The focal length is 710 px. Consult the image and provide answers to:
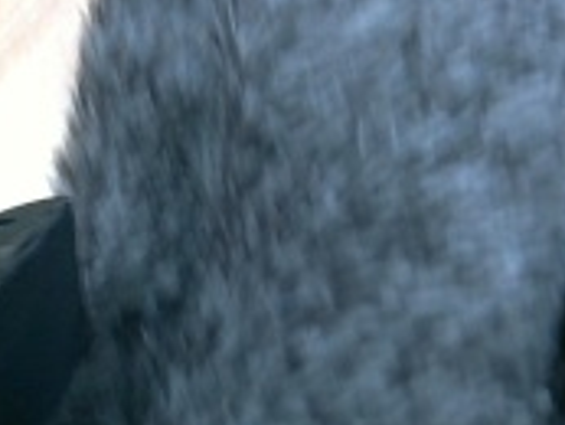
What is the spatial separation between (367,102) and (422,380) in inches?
1.69

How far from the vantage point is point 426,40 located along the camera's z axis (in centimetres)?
11.5

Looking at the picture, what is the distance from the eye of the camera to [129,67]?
4.59 inches

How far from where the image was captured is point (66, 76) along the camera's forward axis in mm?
141

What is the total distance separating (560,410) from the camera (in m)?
0.093

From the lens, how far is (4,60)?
0.469 feet

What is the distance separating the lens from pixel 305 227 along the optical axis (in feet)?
0.339

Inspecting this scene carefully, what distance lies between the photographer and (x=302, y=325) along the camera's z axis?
0.321 feet

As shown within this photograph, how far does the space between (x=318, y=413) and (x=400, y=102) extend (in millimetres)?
49

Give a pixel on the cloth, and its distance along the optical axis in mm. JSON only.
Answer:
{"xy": [347, 145], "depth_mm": 108}

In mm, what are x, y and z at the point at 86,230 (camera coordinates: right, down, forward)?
(-30, 3, 107)

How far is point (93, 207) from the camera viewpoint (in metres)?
0.108

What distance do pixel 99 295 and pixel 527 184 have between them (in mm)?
65

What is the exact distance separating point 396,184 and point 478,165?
0.042 ft

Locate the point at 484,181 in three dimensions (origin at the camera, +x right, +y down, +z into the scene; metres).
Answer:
(0.030, -0.004, 0.105)
